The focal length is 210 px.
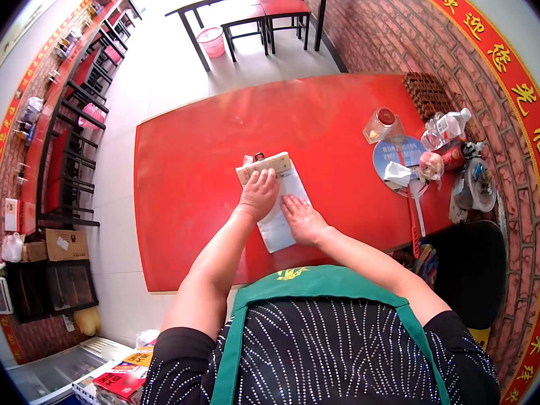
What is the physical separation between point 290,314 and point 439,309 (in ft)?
0.66

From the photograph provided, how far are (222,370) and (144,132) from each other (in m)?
0.77

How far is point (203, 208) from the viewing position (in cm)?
56.3

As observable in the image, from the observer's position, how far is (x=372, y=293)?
19.6 cm

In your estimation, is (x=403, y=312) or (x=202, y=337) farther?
(x=202, y=337)

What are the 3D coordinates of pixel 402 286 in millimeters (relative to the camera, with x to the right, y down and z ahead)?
(198, 127, 249)

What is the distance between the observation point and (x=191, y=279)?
261 mm

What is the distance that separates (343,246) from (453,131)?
49.8cm

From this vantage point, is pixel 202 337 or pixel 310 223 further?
pixel 310 223

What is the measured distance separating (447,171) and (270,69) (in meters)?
1.57

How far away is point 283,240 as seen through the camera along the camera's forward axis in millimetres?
525

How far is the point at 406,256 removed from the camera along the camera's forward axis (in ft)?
2.29

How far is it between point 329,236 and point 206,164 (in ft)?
1.29

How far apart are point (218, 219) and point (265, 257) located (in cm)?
16.4

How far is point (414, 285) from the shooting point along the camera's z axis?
0.24 meters

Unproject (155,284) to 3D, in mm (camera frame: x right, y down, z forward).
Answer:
(-362, 255, 546)

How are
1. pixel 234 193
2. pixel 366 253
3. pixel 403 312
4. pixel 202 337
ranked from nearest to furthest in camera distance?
1. pixel 403 312
2. pixel 202 337
3. pixel 366 253
4. pixel 234 193

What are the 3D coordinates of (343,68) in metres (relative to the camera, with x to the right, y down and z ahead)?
(0.612, -1.136, 1.418)

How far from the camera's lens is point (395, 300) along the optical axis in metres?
0.19

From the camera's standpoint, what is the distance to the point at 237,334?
16.3 centimetres

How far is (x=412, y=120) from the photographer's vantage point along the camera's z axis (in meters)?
0.60

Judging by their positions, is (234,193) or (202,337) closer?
(202,337)

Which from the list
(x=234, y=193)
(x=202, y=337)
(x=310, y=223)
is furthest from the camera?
(x=234, y=193)
